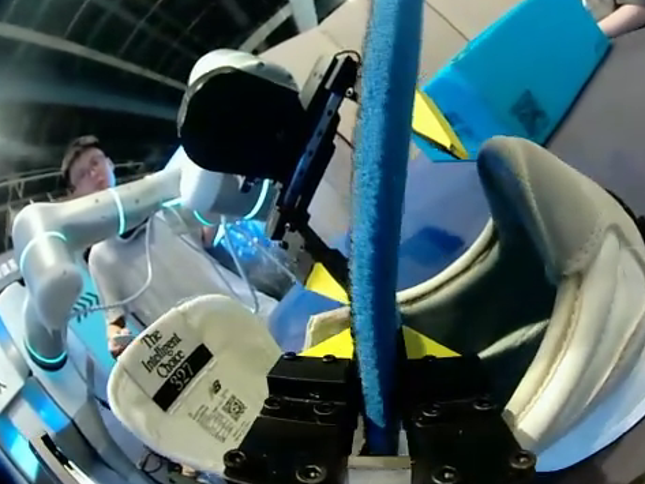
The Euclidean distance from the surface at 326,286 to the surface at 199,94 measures 0.13 m.
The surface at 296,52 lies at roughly 1.78 m from the camera.
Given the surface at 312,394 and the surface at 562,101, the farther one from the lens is the surface at 562,101.
